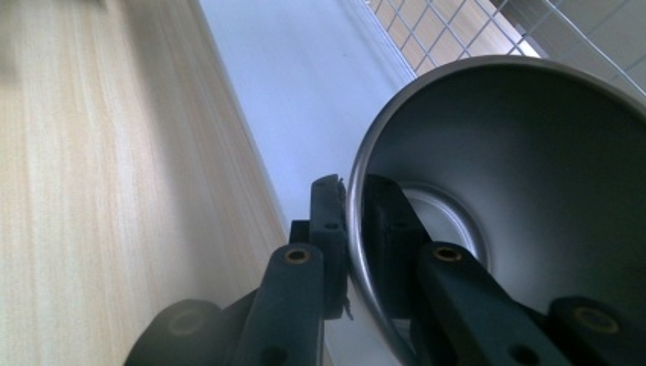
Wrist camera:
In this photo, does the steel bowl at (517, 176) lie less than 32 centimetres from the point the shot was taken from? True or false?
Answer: True.
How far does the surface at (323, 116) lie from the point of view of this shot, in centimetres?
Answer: 23.4 centimetres.
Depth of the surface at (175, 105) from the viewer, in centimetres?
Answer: 21.1 centimetres.
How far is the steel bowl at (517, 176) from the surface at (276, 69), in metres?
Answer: 0.176 metres.
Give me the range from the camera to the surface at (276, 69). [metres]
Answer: 0.245 metres.
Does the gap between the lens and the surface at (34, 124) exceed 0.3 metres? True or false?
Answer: False.
